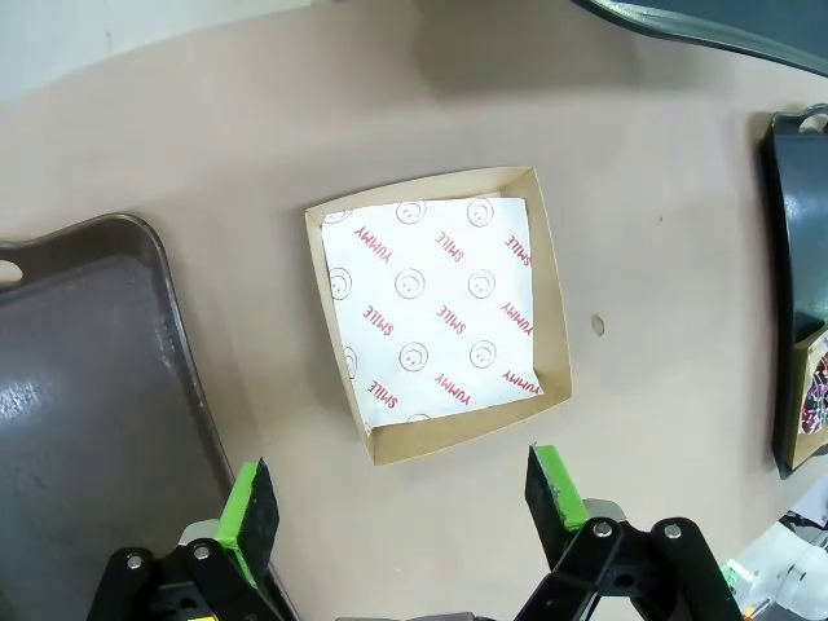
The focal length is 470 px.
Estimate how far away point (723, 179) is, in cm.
32.8
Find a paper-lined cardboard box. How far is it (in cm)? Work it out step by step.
Position in the image: (440, 331)
Endpoints: (414, 179), (478, 435)
Span in pixels = √((478 − 414)² + (435 − 179)²) = 264 px
True span ≈ 15.0 cm
Distance = focal length × true span / span in pixels = 470 × 15.0 / 264 = 26.7 cm
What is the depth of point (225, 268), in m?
0.245
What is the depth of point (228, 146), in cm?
23.7
